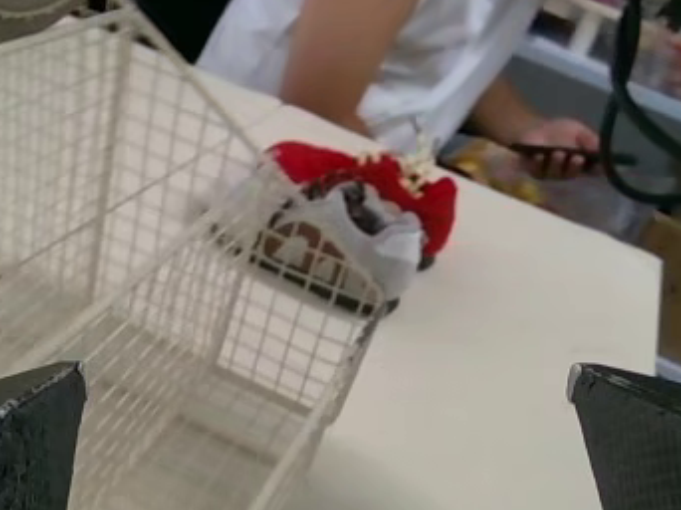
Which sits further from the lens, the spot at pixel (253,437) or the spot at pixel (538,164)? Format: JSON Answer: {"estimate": "spot at pixel (538,164)"}
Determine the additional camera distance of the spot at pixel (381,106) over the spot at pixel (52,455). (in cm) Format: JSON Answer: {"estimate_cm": 92.0}
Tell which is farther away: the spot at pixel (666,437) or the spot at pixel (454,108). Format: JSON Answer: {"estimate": "spot at pixel (454,108)"}
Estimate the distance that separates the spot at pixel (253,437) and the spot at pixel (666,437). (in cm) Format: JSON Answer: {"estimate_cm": 32.3}
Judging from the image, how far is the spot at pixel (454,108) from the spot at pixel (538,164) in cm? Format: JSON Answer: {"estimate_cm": 14.0}
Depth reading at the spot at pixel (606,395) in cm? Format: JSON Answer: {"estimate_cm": 9.0}
